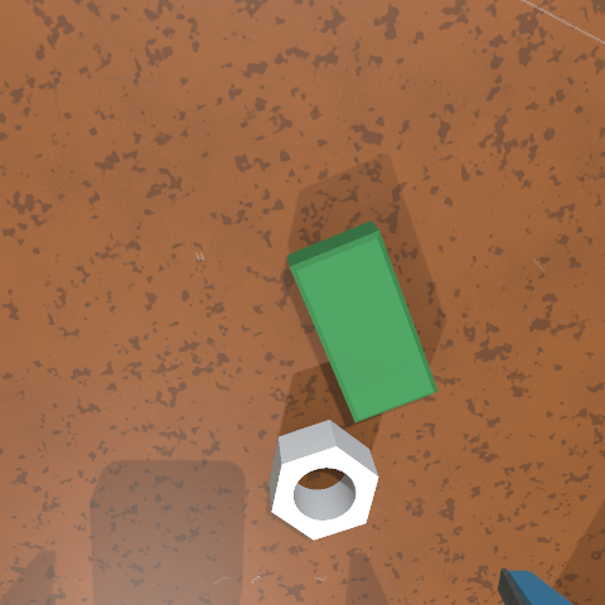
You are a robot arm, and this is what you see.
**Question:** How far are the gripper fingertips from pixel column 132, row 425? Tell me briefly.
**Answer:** About 12.3 cm.

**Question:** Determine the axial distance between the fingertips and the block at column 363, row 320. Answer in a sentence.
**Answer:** I'd say 9.9 cm.

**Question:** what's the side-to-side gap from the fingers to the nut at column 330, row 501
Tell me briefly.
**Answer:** Just about 3.3 cm to the right.

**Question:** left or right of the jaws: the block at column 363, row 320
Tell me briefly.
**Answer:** Right, no doubt.

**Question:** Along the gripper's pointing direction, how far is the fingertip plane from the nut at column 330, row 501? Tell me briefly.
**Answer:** 10.7 cm from the fingertips.

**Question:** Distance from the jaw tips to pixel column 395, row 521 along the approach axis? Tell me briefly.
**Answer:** Close to 11.6 cm.

